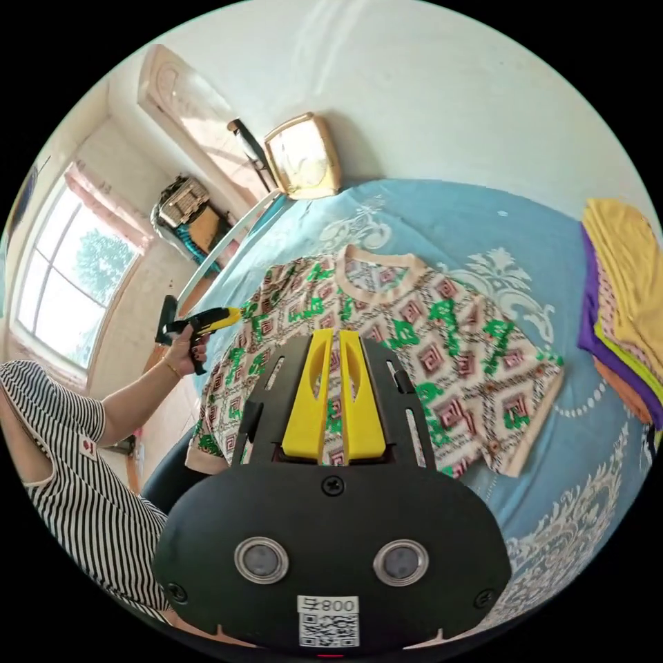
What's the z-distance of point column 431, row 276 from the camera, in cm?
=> I'd estimate 32.5 cm.
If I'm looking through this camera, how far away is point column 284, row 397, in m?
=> 0.076 m from the camera.
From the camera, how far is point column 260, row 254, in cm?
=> I'd say 68.6 cm.
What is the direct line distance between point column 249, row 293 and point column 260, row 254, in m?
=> That's roughly 0.202 m.
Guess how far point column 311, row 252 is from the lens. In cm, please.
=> 53.3 cm or so.
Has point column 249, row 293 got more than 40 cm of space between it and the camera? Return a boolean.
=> True
